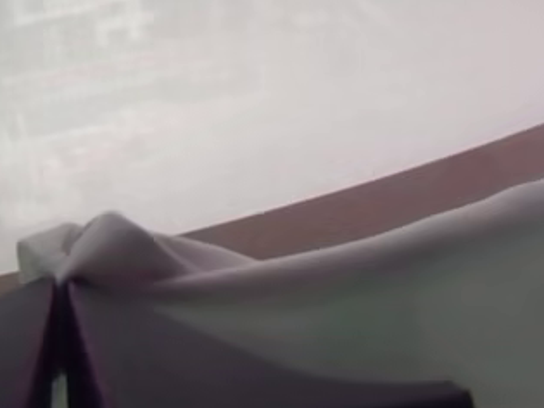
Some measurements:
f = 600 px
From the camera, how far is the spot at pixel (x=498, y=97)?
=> About 64.1 cm from the camera.
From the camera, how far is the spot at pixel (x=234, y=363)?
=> About 6.3 cm from the camera.
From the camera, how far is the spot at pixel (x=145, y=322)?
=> About 7.7 cm from the camera.
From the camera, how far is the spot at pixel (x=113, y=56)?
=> About 41.2 cm from the camera.
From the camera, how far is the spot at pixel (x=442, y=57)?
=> About 55.9 cm from the camera.
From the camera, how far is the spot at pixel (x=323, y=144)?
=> About 56.7 cm from the camera.
